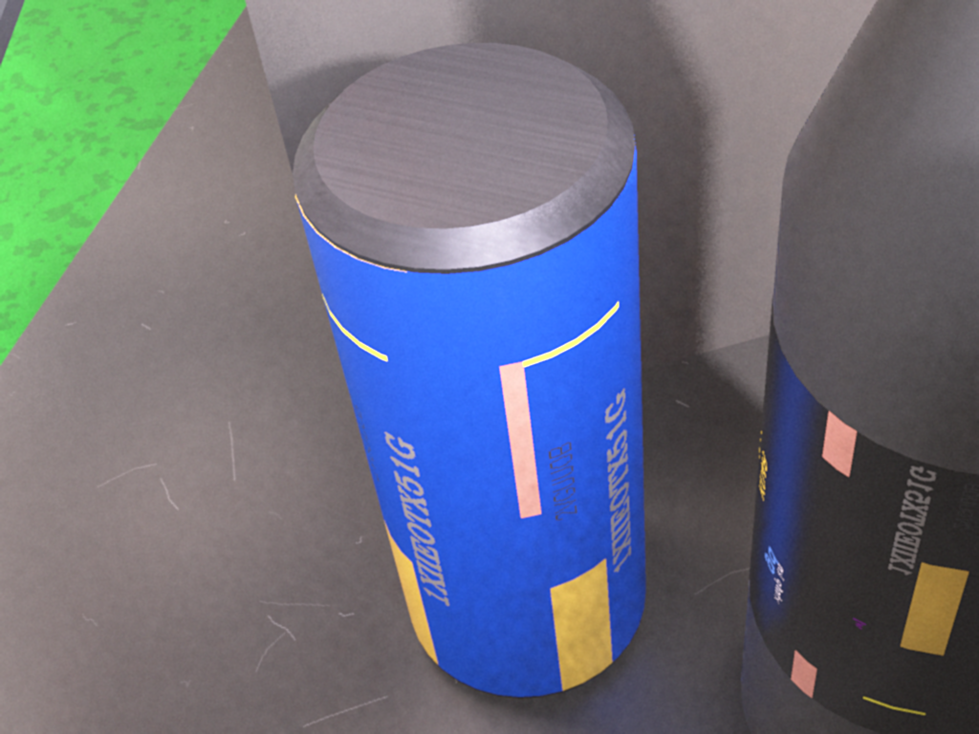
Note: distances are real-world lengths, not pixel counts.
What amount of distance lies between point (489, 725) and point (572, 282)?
0.124 metres

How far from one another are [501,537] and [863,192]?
0.101 metres

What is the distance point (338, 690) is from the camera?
28.9 cm

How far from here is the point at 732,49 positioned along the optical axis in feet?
0.908

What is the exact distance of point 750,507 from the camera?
31.1 centimetres

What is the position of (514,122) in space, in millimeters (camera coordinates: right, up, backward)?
(4, 37, -200)

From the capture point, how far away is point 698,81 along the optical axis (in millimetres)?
280

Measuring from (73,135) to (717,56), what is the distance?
24.6 cm

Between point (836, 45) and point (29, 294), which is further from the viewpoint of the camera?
point (29, 294)

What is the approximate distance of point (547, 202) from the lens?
18.7cm

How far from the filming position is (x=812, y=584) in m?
0.211

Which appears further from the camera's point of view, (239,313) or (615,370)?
(239,313)

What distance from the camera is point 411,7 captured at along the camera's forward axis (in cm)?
25.0

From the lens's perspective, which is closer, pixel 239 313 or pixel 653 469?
pixel 653 469

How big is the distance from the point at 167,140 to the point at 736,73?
0.216 metres

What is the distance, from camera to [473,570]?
24.4 centimetres

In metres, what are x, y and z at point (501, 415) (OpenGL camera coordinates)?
(0.002, -0.008, -0.210)

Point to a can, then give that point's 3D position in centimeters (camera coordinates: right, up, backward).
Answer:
(491,350), at (0.0, 0.3, -19.9)
